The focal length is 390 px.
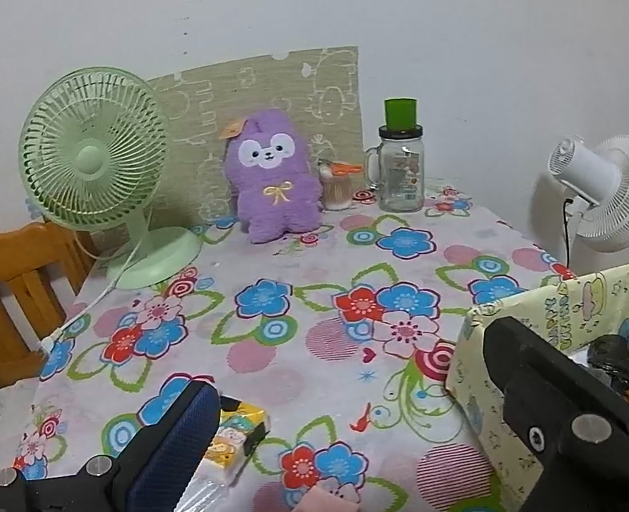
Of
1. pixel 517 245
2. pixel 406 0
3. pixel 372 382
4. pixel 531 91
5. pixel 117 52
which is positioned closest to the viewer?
pixel 372 382

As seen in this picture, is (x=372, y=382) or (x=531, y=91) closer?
(x=372, y=382)

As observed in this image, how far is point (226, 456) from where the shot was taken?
25.1cm

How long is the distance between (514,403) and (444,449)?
23.6cm

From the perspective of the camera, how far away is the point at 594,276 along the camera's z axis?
0.863ft

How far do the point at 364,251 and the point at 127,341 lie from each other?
34.9 cm

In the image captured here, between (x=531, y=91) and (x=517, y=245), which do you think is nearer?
(x=517, y=245)

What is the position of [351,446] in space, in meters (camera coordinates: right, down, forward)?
(0.026, 0.153, 0.283)

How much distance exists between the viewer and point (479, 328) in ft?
0.776

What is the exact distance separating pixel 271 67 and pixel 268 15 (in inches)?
3.92

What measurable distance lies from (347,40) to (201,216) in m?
0.427

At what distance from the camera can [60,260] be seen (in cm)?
64.1

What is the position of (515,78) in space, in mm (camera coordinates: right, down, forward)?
(430, -406, 708)

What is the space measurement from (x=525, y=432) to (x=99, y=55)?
75.6 cm

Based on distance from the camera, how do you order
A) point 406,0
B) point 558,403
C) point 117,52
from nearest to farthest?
point 558,403 → point 117,52 → point 406,0

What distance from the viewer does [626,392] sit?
220mm

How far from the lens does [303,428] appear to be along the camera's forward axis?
0.306 meters

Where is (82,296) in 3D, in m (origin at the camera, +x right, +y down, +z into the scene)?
(-0.391, 0.060, 0.557)

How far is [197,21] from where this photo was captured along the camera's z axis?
558 mm

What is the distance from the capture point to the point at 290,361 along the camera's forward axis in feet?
1.246

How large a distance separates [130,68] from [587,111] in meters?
1.055

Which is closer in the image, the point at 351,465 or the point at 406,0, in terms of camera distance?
the point at 351,465

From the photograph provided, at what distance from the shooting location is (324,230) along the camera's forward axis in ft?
2.046
